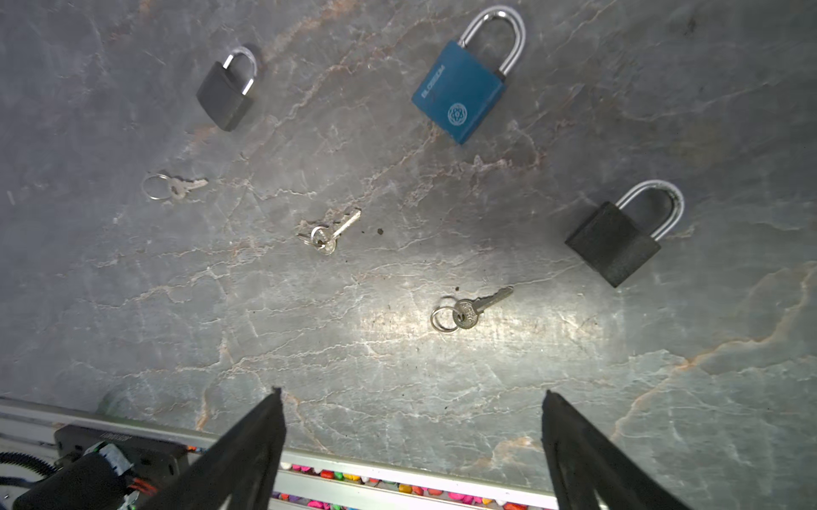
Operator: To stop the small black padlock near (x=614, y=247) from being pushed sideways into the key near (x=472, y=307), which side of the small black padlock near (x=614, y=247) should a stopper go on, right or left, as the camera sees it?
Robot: Left
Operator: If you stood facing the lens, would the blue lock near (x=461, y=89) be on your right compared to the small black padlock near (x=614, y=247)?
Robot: Yes
